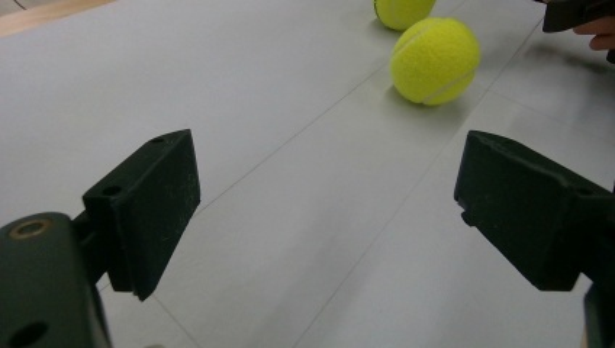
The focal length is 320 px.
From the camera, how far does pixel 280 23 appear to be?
350mm

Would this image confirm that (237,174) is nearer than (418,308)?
No

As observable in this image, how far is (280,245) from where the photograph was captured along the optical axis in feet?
0.581

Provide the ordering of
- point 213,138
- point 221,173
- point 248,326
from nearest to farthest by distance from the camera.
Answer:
point 248,326 → point 221,173 → point 213,138

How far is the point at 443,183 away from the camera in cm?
21.5

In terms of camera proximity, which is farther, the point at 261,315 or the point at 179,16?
the point at 179,16

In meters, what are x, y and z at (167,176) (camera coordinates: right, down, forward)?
(-0.036, 0.001, 0.081)

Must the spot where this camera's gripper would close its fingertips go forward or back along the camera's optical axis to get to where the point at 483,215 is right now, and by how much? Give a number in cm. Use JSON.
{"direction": "back", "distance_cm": 2.2}

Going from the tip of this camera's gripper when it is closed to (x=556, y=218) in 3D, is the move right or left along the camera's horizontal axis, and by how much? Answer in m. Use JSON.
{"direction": "right", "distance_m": 0.047}

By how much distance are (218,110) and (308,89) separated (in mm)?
80

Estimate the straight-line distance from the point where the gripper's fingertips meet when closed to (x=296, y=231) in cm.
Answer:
8.6

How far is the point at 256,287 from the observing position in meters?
0.160

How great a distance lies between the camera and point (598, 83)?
1.016 feet

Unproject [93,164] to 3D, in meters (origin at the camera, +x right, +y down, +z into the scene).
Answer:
(-0.140, -0.006, 0.204)

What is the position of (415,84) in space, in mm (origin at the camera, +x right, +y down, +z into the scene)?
(83, -68, 240)

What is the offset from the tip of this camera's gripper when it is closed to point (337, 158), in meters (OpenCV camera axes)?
(0.017, -0.006, 0.116)

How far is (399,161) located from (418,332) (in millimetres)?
114

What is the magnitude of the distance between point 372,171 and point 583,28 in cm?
25.8

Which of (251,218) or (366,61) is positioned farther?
(366,61)

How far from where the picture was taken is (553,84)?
304mm

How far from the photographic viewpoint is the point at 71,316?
1.78 inches

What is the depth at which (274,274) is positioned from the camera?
6.52 inches

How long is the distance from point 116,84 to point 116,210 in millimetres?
245

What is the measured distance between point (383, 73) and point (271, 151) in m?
0.147

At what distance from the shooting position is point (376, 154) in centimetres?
22.9

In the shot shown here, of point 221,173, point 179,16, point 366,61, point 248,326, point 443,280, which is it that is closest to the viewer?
point 248,326

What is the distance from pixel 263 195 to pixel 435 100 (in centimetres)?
15.6
